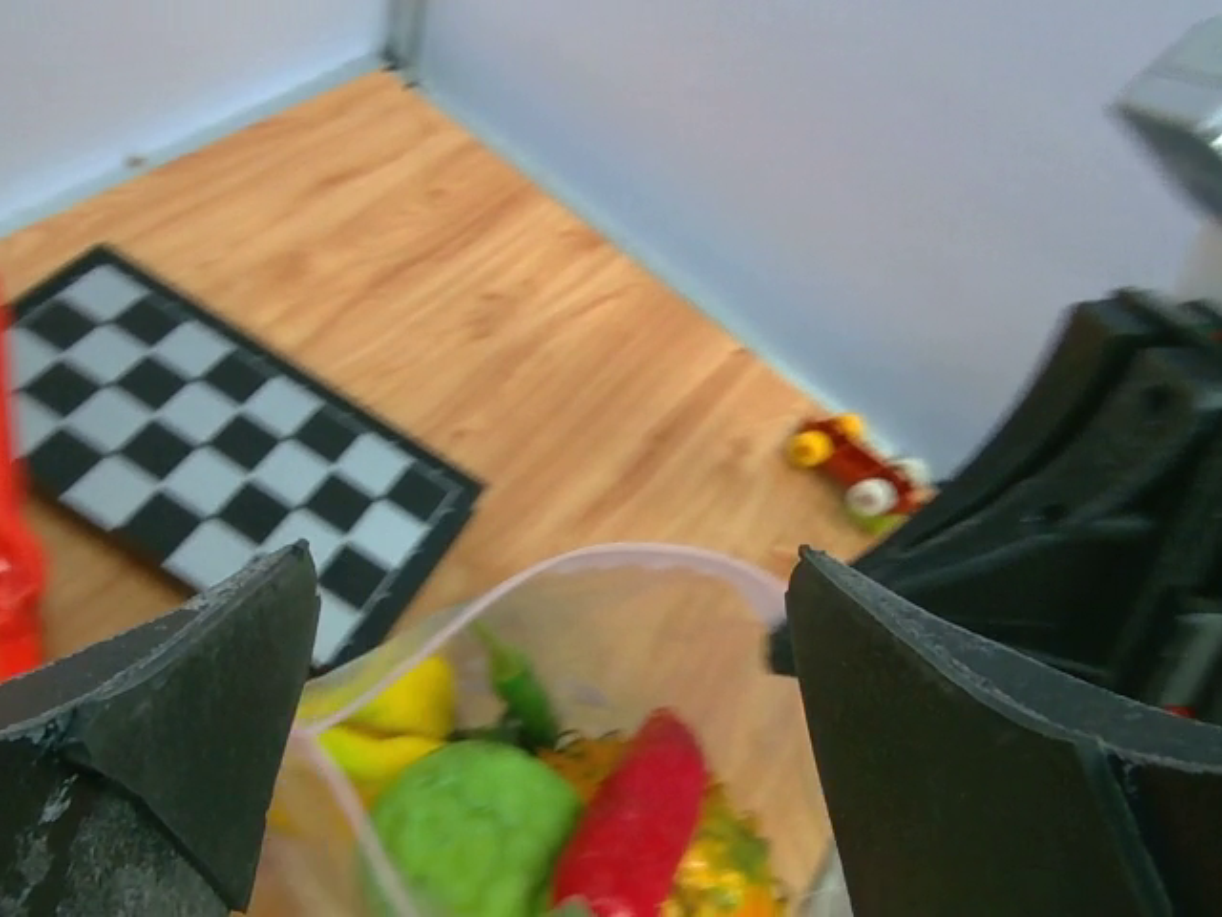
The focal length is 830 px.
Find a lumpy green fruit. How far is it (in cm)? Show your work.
Pixel: (476, 816)
Edges: (384, 791), (552, 863)
Apparent size = √((552 - 384)² + (863 - 791)²) = 183 px
Actual size ≈ 5.4 cm
Distance from the camera = focal length · actual size / apparent size = 830 · 5.4 / 183 = 24.5 cm
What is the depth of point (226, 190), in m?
0.668
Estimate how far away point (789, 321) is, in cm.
78.6
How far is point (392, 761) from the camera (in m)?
0.255
